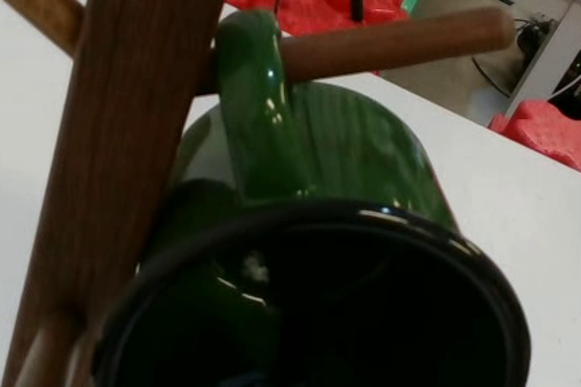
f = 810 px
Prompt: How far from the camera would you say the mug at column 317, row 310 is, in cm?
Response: Approximately 24.3 cm

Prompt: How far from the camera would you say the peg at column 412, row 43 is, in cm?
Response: Approximately 15.8 cm

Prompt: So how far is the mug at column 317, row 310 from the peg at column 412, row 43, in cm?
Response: Approximately 11.0 cm

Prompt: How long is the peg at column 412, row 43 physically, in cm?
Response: Approximately 4.5 cm

